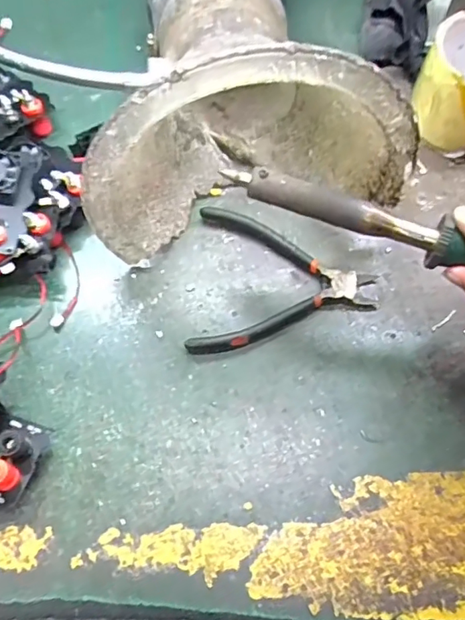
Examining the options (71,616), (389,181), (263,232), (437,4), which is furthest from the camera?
(437,4)

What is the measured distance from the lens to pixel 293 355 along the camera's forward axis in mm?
383

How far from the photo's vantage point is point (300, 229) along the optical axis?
42.7 cm

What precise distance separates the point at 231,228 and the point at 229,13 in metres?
0.15

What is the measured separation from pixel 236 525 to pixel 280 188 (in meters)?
0.22

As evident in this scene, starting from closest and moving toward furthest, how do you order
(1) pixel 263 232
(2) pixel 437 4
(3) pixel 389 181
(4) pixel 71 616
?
1. (4) pixel 71 616
2. (3) pixel 389 181
3. (1) pixel 263 232
4. (2) pixel 437 4

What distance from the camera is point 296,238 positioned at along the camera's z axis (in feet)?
1.39

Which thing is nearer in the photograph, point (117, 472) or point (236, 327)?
point (117, 472)

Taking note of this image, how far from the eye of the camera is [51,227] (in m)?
0.41

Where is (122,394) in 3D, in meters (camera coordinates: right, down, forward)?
(-0.077, 0.059, 0.373)

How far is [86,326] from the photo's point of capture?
394 mm

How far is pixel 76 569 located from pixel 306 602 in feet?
0.47

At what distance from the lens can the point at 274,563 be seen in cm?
32.3

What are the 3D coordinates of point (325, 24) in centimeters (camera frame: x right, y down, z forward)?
(8.7, -26.8, 51.9)

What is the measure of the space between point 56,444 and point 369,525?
0.21 m

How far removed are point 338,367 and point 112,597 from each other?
0.21 meters

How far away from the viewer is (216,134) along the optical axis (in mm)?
454

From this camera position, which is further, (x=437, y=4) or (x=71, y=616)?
(x=437, y=4)

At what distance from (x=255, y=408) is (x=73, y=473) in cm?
13.0

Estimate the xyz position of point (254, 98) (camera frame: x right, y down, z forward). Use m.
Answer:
(0.019, -0.182, 0.473)

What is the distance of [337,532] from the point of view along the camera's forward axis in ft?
1.09

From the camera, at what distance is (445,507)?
33.6cm
